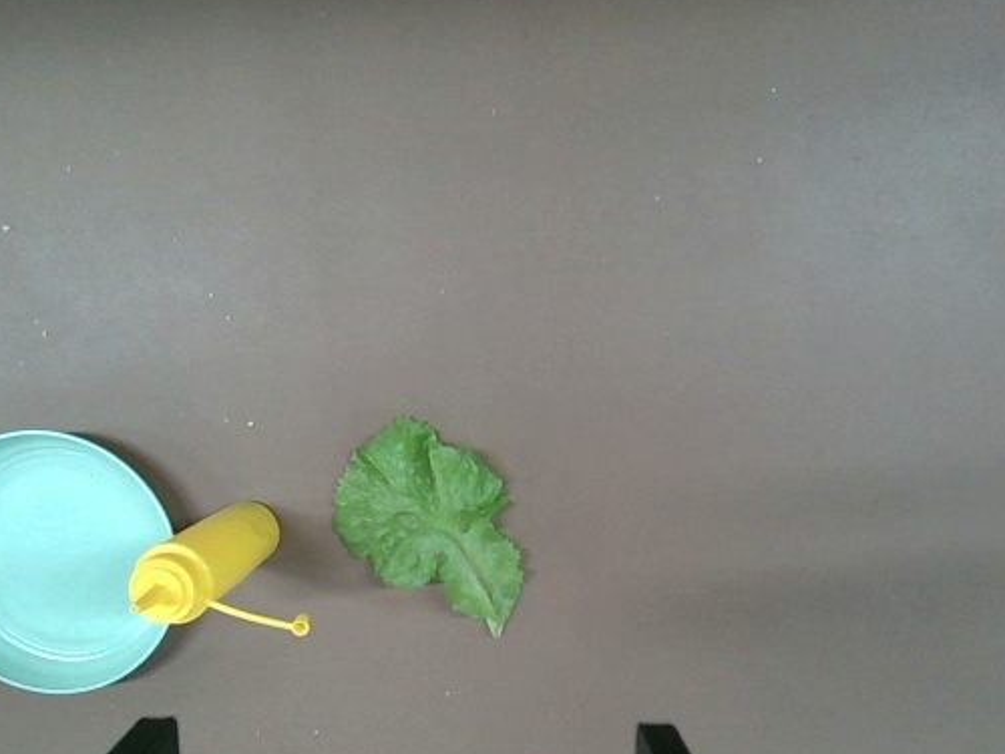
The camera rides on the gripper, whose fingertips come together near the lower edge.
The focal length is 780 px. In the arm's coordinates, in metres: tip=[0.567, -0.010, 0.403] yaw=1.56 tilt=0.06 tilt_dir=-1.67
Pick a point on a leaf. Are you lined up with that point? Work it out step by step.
Leaf: at (417, 499)
Going straight down, the gripper lands at: (476, 482)
Gap right in the image ≈ -0.043 m
Gap up in the image ≈ -0.013 m
Image right, in the arm's axes = (cos(yaw), sin(yaw)) = (cos(1.56), sin(1.56)) = (0.011, 1.000)
Image up, in the arm's axes = (-sin(yaw), cos(yaw)) = (-1.000, 0.011)
Move = gap right · image right + gap up · image up = -0.043 · (0.011, 1.000) + (-0.013) · (-1.000, 0.011) = (0.013, -0.043) m
Target = tip + move = (0.567, -0.010) + (0.013, -0.043) = (0.580, -0.053) m
Distance to move = √(0.013² + (-0.043)²) = 0.045 m
Lined up (within 0.02 m)? 0.045 ≥ 0.02, so no
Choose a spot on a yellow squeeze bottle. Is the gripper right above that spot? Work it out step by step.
Yellow squeeze bottle: at (181, 580)
Going straight down, the gripper lands at: (476, 482)
Gap right in the image ≈ -0.159 m
Gap up in the image ≈ -0.036 m
Image right, in the arm's axes = (cos(yaw), sin(yaw)) = (cos(1.56), sin(1.56)) = (0.011, 1.000)
Image up, in the arm's axes = (-sin(yaw), cos(yaw)) = (-1.000, 0.011)
Move = gap right · image right + gap up · image up = -0.159 · (0.011, 1.000) + (-0.036) · (-1.000, 0.011) = (0.034, -0.159) m
Target = tip + move = (0.567, -0.010) + (0.034, -0.159) = (0.601, -0.169) m
Distance to move = √(0.034² + (-0.159)²) = 0.163 m
Lined up (within 0.02 m)? 0.163 ≥ 0.02, so no
